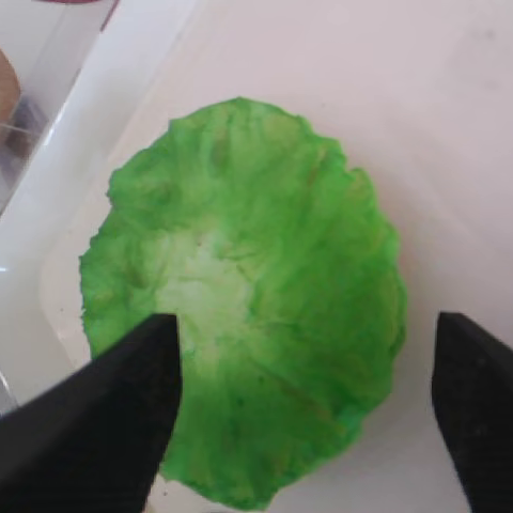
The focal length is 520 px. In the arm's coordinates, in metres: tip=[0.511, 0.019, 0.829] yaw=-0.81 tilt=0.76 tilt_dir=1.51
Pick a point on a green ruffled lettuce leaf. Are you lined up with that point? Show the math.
Green ruffled lettuce leaf: pixel (242, 229)
Going straight down, the gripper lands at: (349, 343)
Gap right in the picture ~ -0.035 m
Gap up in the picture ~ 0.034 m
Picture right, in the arm's axes = (cos(yaw), sin(yaw)) = (cos(-0.81), sin(-0.81)) = (0.689, -0.724)
Picture up, in the arm's axes = (-sin(yaw), cos(yaw)) = (0.724, 0.689)
Move = gap right * picture right + gap up * picture up = -0.035 * (0.689, -0.724) + 0.034 * (0.724, 0.689) = (0.001, 0.049) m
Goal = tip + move = (0.511, 0.019) + (0.001, 0.049) = (0.512, 0.068) m
Length of the move = sqrt(0.001**2 + 0.049**2) = 0.049 m
Lined up (within 0.02 m)? 0.049 >= 0.02, so no
